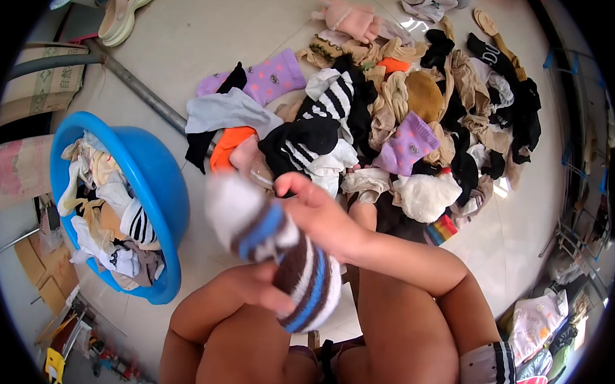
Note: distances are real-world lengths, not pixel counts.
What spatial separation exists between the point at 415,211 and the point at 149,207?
0.49m

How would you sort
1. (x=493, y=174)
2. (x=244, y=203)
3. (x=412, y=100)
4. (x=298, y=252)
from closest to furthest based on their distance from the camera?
1. (x=244, y=203)
2. (x=298, y=252)
3. (x=412, y=100)
4. (x=493, y=174)

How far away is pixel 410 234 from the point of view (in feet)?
1.56

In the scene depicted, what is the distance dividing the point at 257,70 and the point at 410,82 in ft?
1.03

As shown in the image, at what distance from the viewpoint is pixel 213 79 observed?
1.183ft

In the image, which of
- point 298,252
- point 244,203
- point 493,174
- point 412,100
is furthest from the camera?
point 493,174

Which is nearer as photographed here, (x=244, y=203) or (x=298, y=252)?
(x=244, y=203)

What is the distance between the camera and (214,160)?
1.338 ft

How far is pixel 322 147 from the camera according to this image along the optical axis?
346 millimetres

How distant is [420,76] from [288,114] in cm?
28.6

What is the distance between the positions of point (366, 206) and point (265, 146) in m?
0.25

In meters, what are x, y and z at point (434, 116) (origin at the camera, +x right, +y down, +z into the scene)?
(0.250, -0.149, 0.338)

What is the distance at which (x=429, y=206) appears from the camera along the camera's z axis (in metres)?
0.37

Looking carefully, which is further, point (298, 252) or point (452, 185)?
point (452, 185)

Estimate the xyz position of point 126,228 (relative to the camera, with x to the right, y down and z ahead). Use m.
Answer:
(-0.307, 0.061, 0.252)

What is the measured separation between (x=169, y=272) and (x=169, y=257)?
4.4 cm

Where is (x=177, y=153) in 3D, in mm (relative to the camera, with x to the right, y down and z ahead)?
(-315, -94, 432)

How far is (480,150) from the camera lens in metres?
0.43

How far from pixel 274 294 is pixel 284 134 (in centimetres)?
22.6

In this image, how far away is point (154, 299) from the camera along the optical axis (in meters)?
0.36

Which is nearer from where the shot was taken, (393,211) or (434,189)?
(434,189)

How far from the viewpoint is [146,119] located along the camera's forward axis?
0.36 m

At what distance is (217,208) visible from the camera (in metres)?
0.15
